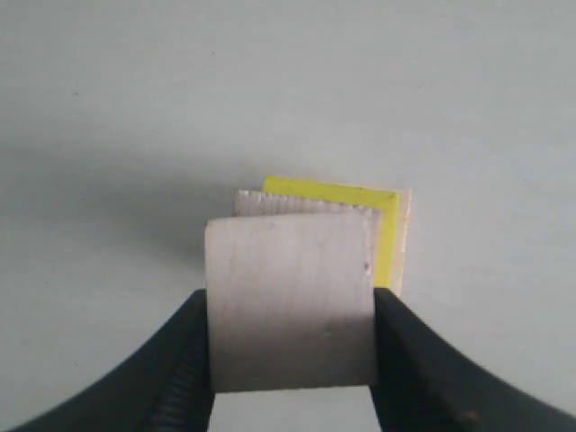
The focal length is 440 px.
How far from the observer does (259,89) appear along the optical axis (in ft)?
1.15

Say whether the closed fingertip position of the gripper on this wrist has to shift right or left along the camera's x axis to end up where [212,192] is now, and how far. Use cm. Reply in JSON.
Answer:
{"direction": "left", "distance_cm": 6.0}

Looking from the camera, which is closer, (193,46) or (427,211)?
(427,211)

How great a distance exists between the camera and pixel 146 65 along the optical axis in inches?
14.54

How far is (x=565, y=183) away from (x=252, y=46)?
248mm

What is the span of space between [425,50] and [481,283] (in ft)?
0.57

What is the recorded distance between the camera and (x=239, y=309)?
0.338 ft

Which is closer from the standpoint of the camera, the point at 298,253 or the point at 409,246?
the point at 298,253

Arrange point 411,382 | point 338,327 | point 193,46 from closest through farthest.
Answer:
point 411,382 < point 338,327 < point 193,46

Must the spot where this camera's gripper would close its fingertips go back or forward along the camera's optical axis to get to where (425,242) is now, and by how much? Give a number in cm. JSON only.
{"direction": "forward", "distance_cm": 20.0}

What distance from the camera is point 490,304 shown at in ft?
1.02

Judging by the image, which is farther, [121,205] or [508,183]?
[121,205]

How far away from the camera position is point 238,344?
101 mm

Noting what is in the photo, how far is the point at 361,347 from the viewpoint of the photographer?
100 mm

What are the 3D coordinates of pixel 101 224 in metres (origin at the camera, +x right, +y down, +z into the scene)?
(-0.153, 0.021, 0.369)

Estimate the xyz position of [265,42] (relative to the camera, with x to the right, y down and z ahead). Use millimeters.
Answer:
(-16, -123, 351)

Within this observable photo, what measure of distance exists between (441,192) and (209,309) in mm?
254

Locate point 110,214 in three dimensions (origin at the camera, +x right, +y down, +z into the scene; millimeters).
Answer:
(-145, 13, 368)

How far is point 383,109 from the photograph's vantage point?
1.087 feet

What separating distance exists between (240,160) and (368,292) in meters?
0.26

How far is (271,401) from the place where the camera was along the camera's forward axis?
6.8 centimetres

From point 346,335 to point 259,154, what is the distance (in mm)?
257

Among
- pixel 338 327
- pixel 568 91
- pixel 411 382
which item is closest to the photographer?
pixel 411 382

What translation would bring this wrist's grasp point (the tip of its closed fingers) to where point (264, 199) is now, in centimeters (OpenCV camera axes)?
(-0.9, -3.4, 3.3)

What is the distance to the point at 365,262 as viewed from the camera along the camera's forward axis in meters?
0.10

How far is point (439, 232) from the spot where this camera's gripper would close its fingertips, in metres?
0.23

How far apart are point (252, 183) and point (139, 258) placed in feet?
0.37
